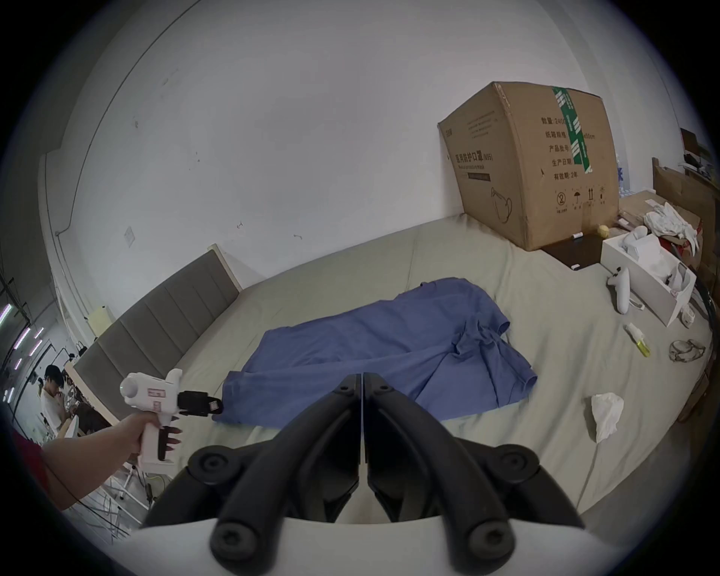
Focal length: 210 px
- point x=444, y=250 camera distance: 69.5 cm
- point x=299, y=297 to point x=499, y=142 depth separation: 37.8 cm
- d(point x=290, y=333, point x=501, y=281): 58.3 cm
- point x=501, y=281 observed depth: 43.8 cm
